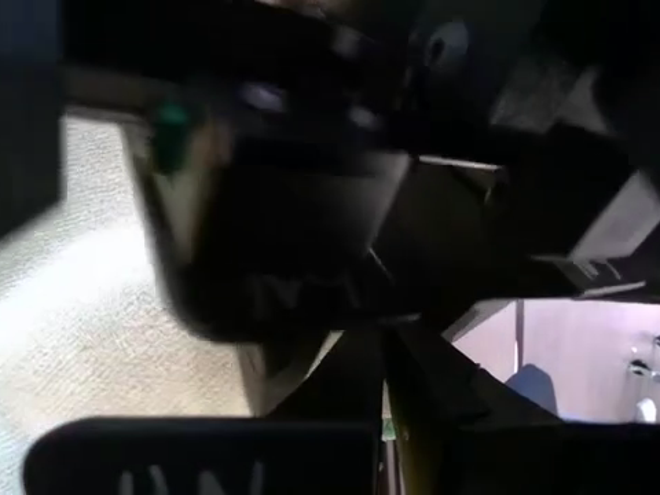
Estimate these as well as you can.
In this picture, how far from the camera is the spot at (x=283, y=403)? 6.2 centimeters.
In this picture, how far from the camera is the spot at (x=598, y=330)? 289.0 centimeters.
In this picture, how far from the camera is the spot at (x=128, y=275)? 21.3 centimeters.
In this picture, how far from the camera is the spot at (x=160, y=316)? 22.5 centimeters.
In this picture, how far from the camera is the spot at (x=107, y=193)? 20.3 centimeters.
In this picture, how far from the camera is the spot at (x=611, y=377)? 315.3 centimeters.
